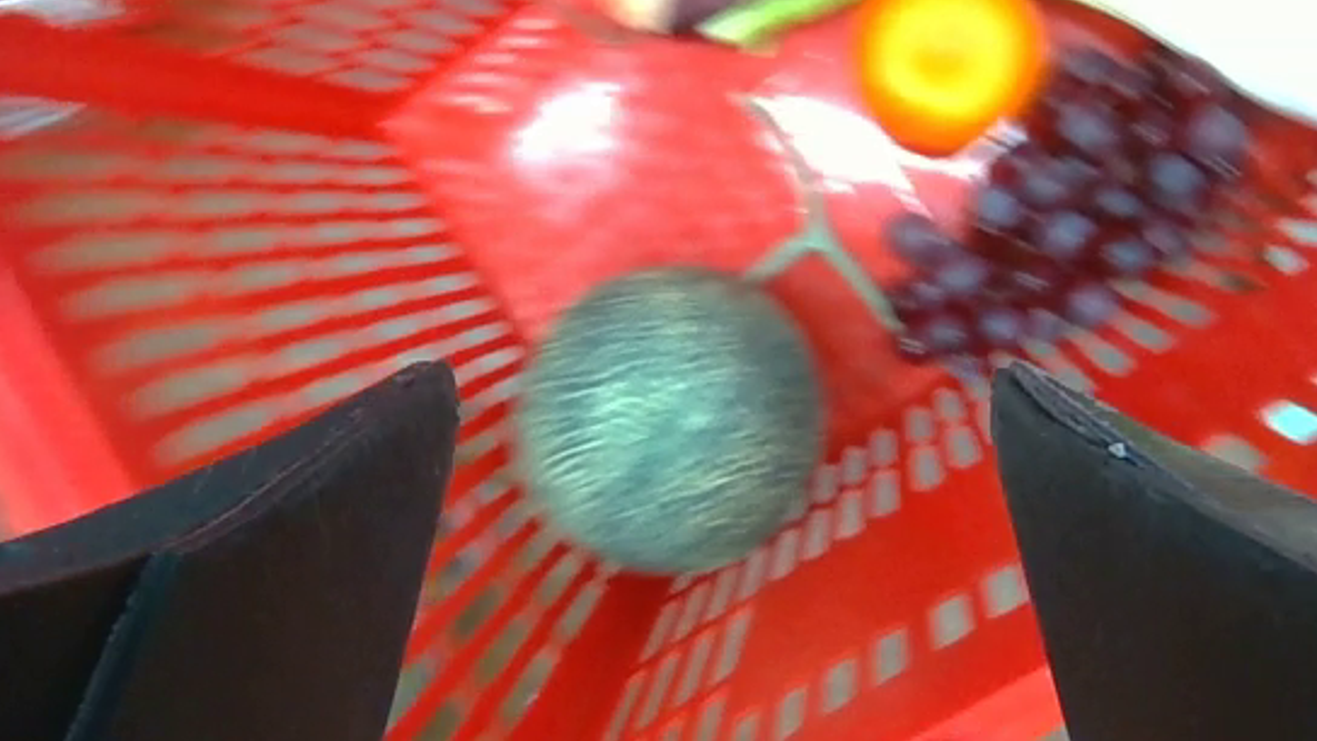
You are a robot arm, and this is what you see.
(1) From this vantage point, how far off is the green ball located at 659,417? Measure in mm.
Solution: Roughly 324 mm from the viewpoint.
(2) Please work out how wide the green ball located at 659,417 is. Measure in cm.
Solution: Somewhere near 11.2 cm.
